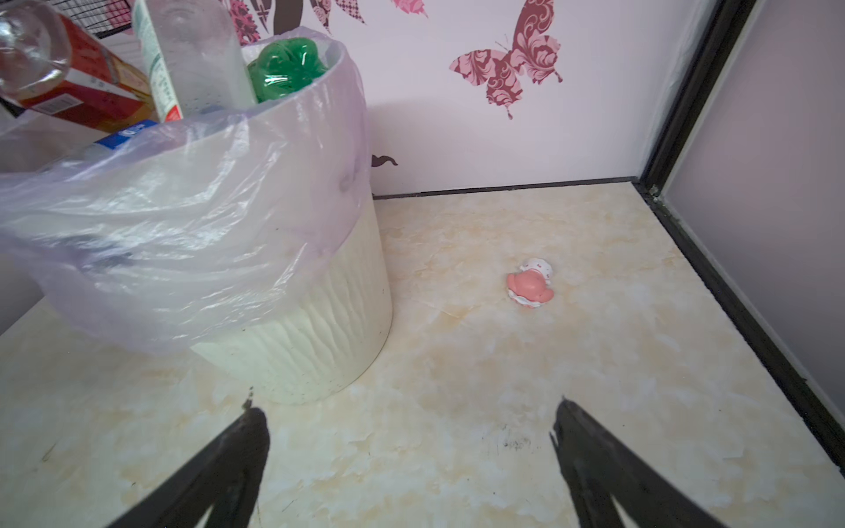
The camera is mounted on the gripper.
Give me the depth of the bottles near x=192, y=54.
About 21.3 cm
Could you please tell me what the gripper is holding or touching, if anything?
The gripper isn't holding or touching anything.
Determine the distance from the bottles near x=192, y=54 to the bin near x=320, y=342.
About 23.5 cm
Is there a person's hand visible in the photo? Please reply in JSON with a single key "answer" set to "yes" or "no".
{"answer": "no"}
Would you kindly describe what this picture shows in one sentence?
Two dark gripper fingers reach over a pale, marbled surface where a small pink and white figurine lies near a cream bin lined with a translucent lilac bag and filled with empty bottles, with a butterfly-decorated white panel behind.
